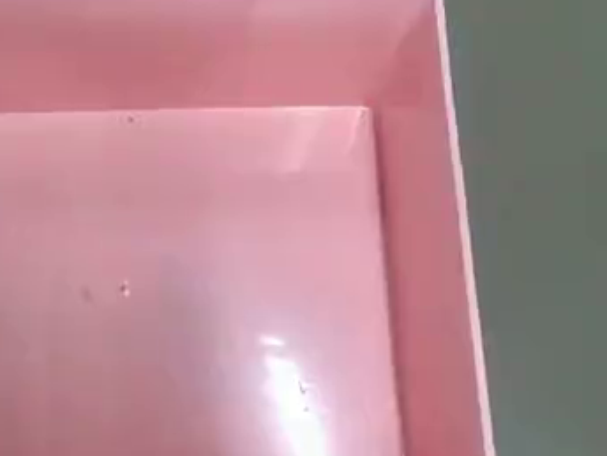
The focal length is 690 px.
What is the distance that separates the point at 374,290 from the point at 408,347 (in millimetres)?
40

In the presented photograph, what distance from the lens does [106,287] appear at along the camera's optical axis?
37.0 centimetres

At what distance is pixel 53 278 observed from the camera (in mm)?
369

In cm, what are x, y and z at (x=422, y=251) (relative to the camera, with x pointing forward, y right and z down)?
(34.0, 5.8, 1.2)

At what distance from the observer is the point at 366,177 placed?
16.04 inches

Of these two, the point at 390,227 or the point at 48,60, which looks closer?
the point at 48,60

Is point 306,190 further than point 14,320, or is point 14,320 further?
point 306,190

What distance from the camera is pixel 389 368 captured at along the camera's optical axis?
37.1cm

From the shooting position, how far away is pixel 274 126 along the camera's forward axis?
413 mm

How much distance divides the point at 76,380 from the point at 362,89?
0.23 meters

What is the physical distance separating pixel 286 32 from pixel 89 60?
0.10 meters

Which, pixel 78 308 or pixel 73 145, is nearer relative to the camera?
pixel 78 308

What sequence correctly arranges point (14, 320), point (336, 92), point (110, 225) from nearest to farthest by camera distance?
point (14, 320), point (110, 225), point (336, 92)

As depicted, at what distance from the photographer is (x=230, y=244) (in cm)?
38.6

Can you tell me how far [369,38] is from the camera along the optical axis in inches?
14.34

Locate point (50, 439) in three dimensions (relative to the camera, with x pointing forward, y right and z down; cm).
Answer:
(33.9, -13.3, 11.1)

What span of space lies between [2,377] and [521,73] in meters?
0.35

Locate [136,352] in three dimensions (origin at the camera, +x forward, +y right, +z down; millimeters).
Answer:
(360, -90, 67)

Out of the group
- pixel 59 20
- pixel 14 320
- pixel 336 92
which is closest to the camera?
pixel 59 20

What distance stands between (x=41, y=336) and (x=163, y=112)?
14.9 cm

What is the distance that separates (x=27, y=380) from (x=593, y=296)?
12.59 inches

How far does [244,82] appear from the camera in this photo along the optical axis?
0.39 metres

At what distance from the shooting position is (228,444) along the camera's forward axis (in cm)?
34.8
